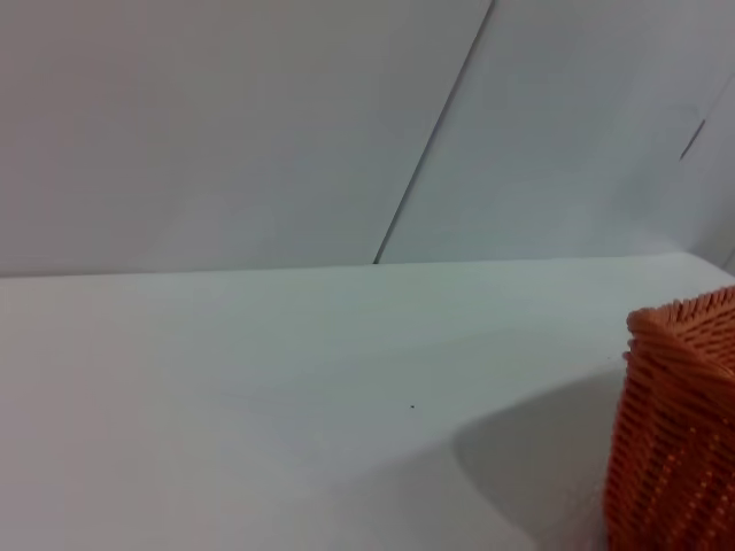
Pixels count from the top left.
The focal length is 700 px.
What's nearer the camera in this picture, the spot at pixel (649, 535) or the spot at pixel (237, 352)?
the spot at pixel (649, 535)
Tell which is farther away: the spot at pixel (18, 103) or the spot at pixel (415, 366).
the spot at pixel (415, 366)
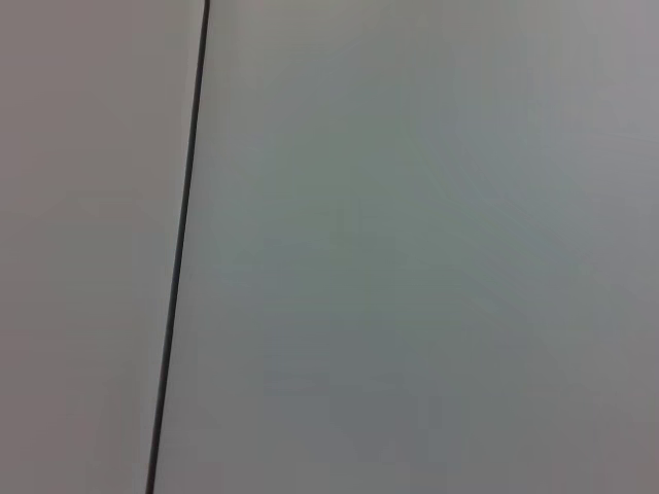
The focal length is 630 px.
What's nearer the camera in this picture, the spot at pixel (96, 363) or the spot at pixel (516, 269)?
the spot at pixel (96, 363)
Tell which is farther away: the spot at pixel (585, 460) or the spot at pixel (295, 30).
the spot at pixel (295, 30)
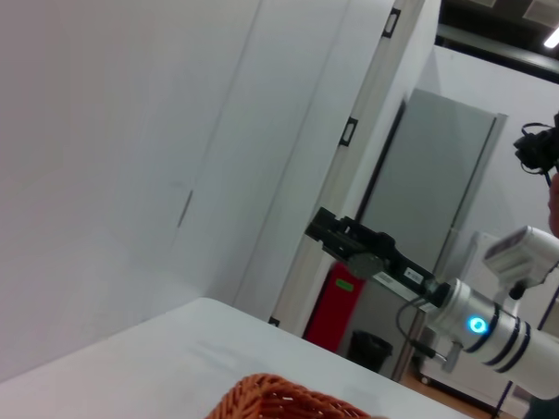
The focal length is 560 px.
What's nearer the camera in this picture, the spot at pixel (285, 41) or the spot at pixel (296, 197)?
the spot at pixel (285, 41)
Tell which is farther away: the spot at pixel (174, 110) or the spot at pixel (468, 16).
the spot at pixel (468, 16)
